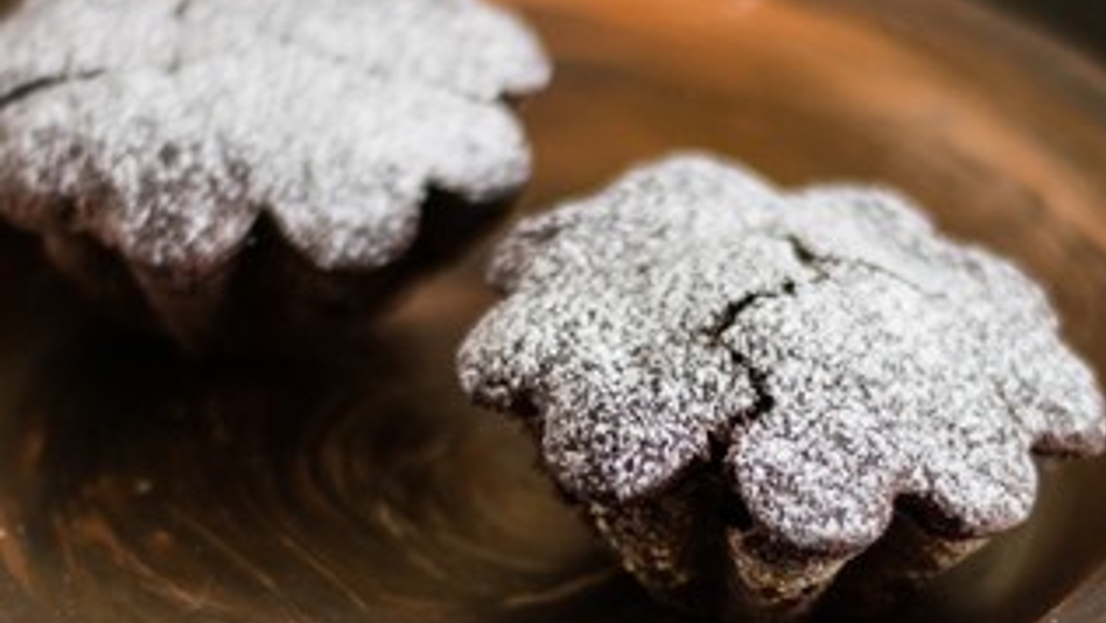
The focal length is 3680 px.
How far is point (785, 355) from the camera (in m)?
0.422
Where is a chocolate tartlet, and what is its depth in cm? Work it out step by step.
Position in the image: (775, 379)
Opposite edges: (474, 330), (1104, 442)
Size in the image = sqrt((1104 - 474)^2 + (442 - 330)^2) = 640 px
True size ≈ 7.4 cm
Distance from the camera = focal length * true size / size in the image = 3680 * 7.4 / 640 = 42.5 cm
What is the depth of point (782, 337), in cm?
42.4
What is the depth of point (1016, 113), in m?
0.506
